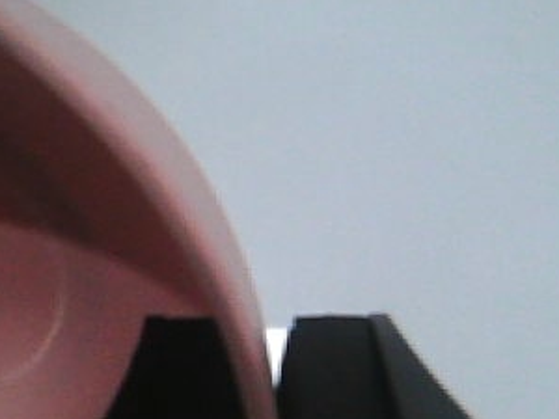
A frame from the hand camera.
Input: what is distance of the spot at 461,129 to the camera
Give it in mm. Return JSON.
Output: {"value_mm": 375}
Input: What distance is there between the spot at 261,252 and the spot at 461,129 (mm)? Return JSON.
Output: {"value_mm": 97}
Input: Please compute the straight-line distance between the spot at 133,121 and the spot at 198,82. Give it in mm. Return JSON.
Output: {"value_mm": 30}
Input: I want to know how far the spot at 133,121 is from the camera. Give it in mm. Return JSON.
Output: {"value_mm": 335}
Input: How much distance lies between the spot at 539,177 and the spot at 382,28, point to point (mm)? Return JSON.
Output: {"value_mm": 92}
